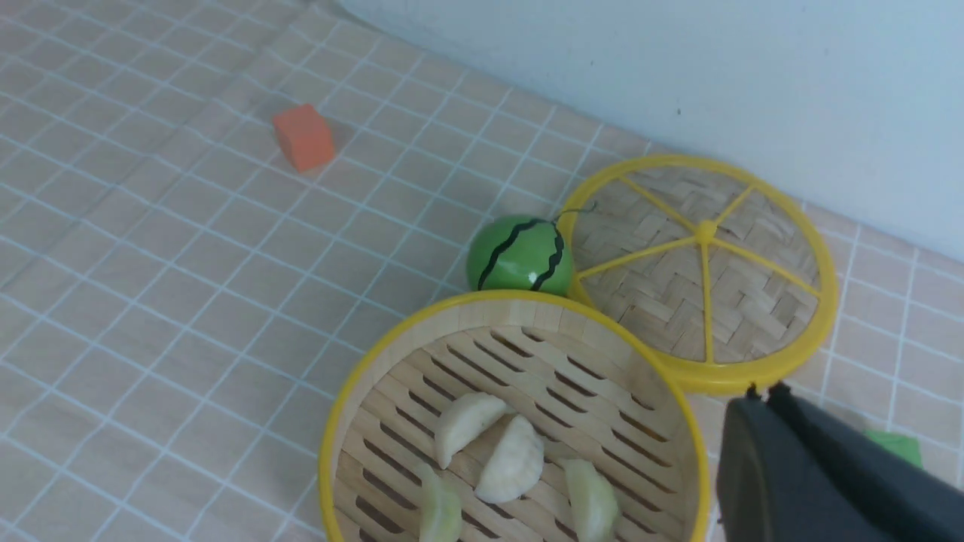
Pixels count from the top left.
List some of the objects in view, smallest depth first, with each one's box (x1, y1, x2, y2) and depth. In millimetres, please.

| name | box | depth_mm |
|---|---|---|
| green block | [864, 431, 923, 467] | 443 |
| bamboo steamer basket | [319, 291, 710, 542] | 463 |
| green watermelon | [466, 215, 574, 296] | 469 |
| woven steamer lid | [560, 155, 837, 394] | 518 |
| orange block | [273, 104, 335, 172] | 578 |

